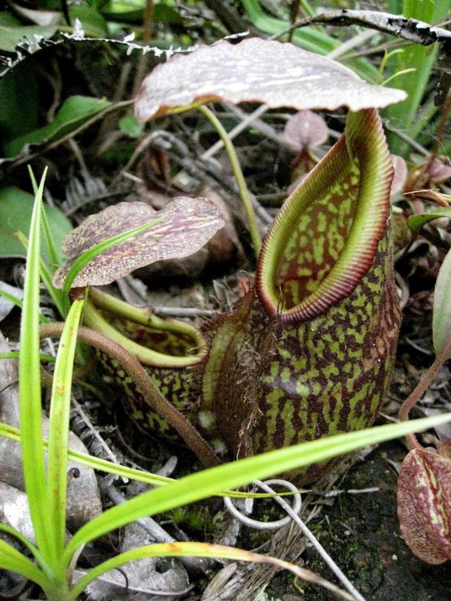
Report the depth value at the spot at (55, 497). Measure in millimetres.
221 mm
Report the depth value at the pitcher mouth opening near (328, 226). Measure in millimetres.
292 mm
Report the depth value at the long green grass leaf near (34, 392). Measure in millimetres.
216 mm
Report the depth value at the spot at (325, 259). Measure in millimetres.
300 mm
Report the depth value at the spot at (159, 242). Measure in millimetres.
274 mm
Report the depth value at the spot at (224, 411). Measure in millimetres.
296 mm
